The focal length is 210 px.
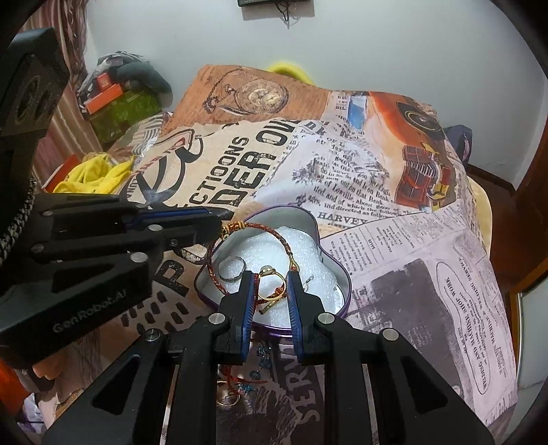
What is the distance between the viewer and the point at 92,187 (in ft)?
1.41

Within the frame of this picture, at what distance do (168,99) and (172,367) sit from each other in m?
1.84

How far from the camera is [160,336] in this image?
64mm

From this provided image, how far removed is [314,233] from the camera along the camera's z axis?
15.4 centimetres

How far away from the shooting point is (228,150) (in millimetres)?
263

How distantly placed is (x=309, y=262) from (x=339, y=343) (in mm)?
88

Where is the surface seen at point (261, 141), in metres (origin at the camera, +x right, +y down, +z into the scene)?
(-0.007, -0.111, 0.263)

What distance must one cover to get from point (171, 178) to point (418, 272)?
0.29m

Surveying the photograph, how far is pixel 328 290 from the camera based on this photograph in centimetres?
13.0

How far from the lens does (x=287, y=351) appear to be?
0.12 m

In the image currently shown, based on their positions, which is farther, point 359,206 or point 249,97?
point 249,97

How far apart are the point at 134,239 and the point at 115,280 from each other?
2.6 cm

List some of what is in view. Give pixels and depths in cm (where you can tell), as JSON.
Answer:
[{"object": "heart-shaped tin", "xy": [310, 251], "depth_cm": 15.5}, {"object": "braided red-and-gold bracelet", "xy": [270, 228]}, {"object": "gold ring", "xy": [272, 285]}, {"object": "printed blanket", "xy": [411, 259], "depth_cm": 14.8}, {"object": "silver ring", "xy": [232, 269]}]

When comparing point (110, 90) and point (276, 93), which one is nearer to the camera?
point (276, 93)

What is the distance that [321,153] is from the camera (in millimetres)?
244

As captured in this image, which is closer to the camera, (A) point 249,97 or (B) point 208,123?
(B) point 208,123

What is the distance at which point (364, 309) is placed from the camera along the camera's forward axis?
5.25 inches

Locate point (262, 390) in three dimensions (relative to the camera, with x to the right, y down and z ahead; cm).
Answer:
(-0.3, 10.4, 10.4)
